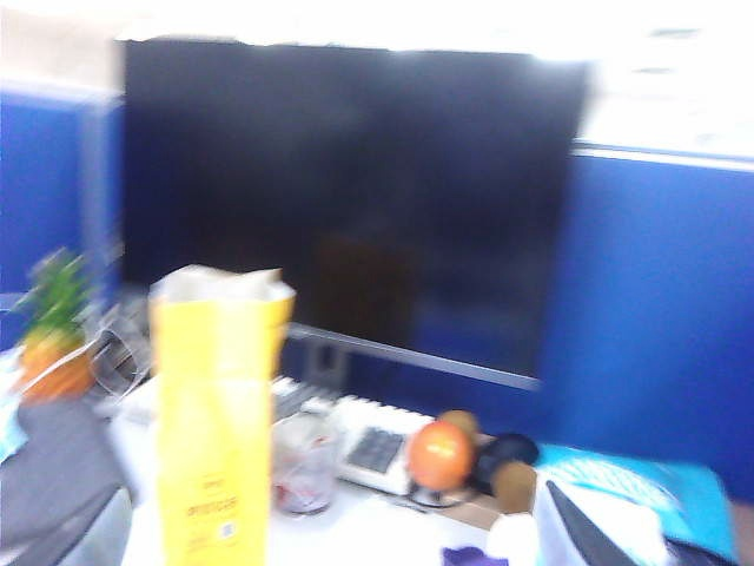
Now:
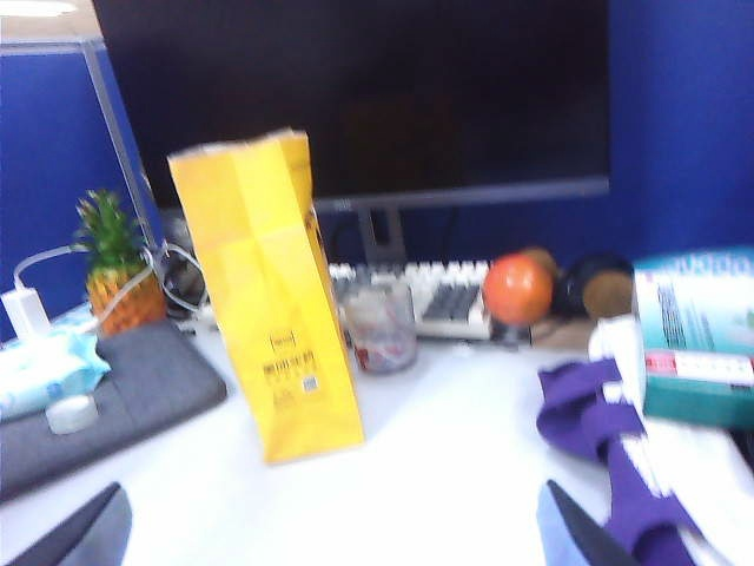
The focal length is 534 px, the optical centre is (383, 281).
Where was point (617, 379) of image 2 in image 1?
out of view
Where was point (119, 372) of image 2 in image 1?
[32, 452]
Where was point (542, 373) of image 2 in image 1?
[445, 551]
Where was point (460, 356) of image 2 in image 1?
[373, 508]
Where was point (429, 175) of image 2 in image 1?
[383, 330]
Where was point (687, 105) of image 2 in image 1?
[610, 326]
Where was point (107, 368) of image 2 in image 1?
[23, 444]
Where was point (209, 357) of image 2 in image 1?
[119, 453]
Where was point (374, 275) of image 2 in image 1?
[311, 399]
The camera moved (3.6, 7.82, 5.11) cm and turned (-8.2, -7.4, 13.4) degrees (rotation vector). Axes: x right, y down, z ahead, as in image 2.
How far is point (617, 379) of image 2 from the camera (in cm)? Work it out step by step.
Match in image 1: out of view, so can't triangulate
Depth ≈ 42.4 cm
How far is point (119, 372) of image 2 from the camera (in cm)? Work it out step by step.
Match in image 1: (32, 452)
Lens distortion: small
With the camera's turn undone = (32, 452) rotated by (8.2, 7.4, -13.4) degrees = (169, 423)
Parallax in y = 423 − 372 = 51 px
Pixels from centre = 423 − 281 = 142 px
Depth = (focal length × move down − pixels from centre × move ahead) ÷ parallax = (534 × 7.82 − 142 × 5.11) ÷ 51 = (4175.88 − 725.62) ÷ 51 = 3450.26 ÷ 51 = 67.7 cm
